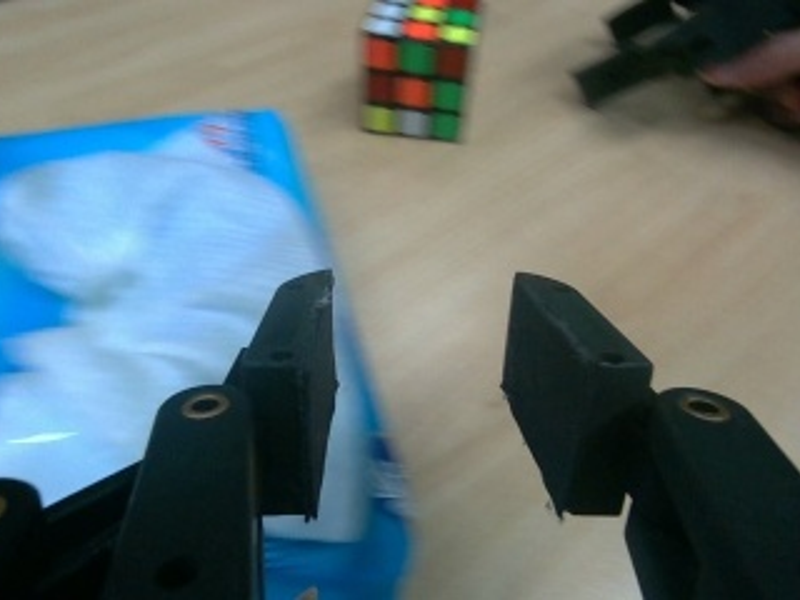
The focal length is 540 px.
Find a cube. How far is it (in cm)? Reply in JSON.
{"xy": [418, 31], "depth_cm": 26.9}
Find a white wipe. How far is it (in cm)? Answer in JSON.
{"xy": [156, 233], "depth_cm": 19.5}
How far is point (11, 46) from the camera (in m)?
0.37
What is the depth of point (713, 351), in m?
0.22
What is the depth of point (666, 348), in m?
0.22
